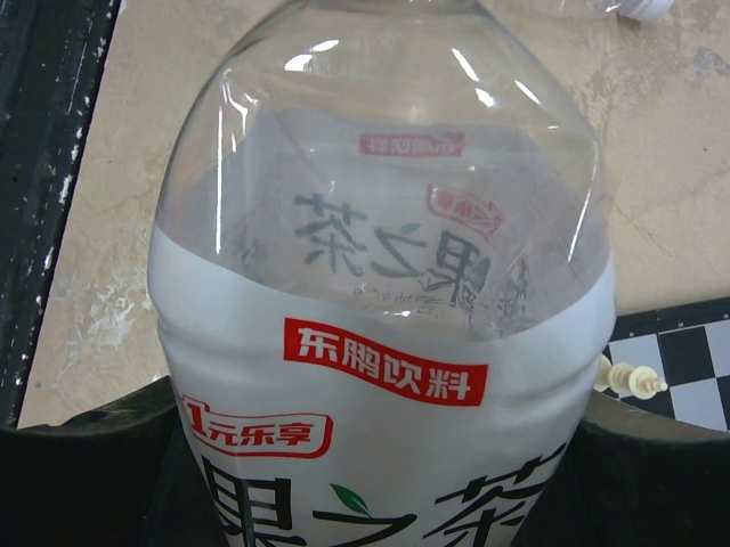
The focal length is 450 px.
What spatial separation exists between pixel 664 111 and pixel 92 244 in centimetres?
40.8

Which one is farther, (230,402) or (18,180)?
(18,180)

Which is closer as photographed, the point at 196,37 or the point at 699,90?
the point at 196,37

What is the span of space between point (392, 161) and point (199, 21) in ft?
0.52

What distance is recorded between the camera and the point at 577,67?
0.33m

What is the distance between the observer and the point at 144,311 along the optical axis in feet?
0.89

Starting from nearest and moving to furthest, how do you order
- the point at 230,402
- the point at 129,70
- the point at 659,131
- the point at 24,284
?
the point at 230,402, the point at 24,284, the point at 129,70, the point at 659,131

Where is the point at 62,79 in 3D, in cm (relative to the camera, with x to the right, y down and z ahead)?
(-19.3, -12.5, 27.4)

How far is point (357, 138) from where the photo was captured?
0.30 meters

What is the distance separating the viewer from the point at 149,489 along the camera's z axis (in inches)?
1.22

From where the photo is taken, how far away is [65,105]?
0.897 ft

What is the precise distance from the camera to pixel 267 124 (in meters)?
0.27

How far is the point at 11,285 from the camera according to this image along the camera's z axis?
0.26 m

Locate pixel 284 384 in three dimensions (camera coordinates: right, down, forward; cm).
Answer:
(-1.2, 1.4, 6.1)

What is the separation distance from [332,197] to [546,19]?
21.0 cm

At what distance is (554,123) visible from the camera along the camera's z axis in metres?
0.32

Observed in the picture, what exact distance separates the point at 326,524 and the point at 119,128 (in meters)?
0.29
